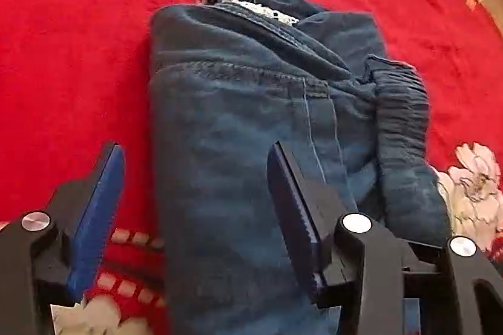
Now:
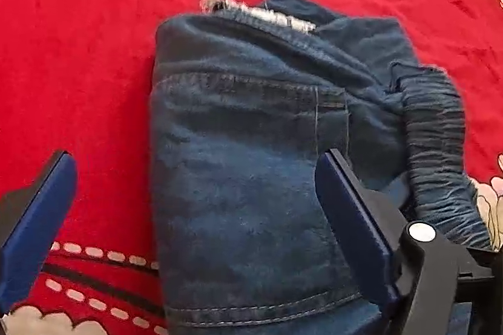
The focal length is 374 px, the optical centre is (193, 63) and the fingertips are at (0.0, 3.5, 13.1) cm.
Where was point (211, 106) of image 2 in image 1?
[213, 93]
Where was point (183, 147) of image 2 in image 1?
[187, 134]
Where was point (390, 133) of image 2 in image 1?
[363, 120]
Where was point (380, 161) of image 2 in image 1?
[356, 145]
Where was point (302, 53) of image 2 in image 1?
[289, 46]
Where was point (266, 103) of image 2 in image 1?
[262, 89]
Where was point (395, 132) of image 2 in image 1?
[368, 119]
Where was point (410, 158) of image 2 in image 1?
[379, 141]
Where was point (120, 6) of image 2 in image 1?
out of view
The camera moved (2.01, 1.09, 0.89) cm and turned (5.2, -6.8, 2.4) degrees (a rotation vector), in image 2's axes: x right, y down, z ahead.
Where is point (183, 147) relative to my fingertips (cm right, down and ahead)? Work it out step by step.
Match in image 1: (187, 134)
Lens distortion: small
Without the rotation = (187, 134) rotated by (-5.2, 6.8, -2.4) degrees = (236, 170)
Disparity in x = 236 - 183 = 53 px
Pixels from centre = 236 - 193 = 43 px
Depth = (focal length * move right - pixels from centre * move ahead) / disparity = (374 * 2.01 - 43 * 0.89) / 53 = (751.74 - 38.27) / 53 = 713.47 / 53 = 13.5 cm
Right of the camera = (x - centre x) * depth / focal length = (183 - 193) * 13.5 / 374 = -0.4 cm
Down from the camera = (y - centre y) * depth / focal length = (147 - 63) * 13.5 / 374 = 3.0 cm
Offset = (right, down, depth) - fingertips = (-0.4, 3.0, 13.5) - (0.0, 3.5, 13.1) = (-0.4, -0.5, 0.4) cm
If I closed now, would that point be between the fingertips? maybe
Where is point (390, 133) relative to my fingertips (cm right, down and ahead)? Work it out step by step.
Match in image 1: (363, 120)
Lens distortion: too large to triangulate
Depth by eye: about 14.6 cm
Right of the camera: about 8.6 cm
Down from the camera: about 3.1 cm
Offset = (right, down, depth) - fingertips = (8.6, 3.1, 14.6) - (0.0, 3.5, 13.1) = (8.6, -0.4, 1.5) cm
If I closed now, would that point be between the fingertips? no
